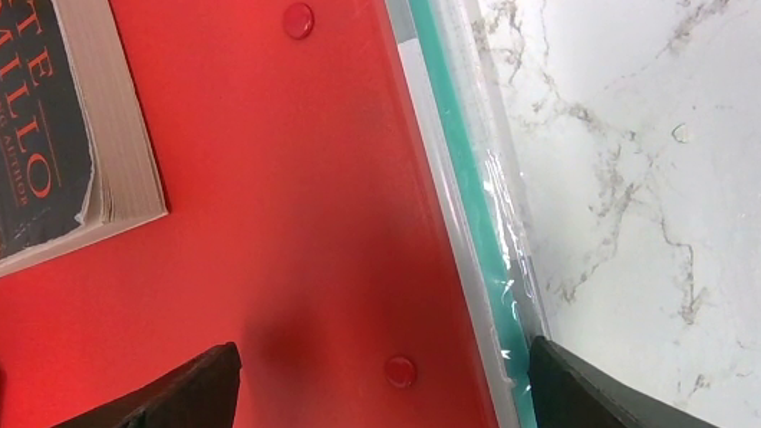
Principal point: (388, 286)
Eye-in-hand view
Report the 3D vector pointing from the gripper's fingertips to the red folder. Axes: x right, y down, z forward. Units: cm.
(-1.5, -3.4, 0.0)
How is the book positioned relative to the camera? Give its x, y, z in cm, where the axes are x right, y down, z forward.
(-10.8, -5.3, 15.8)
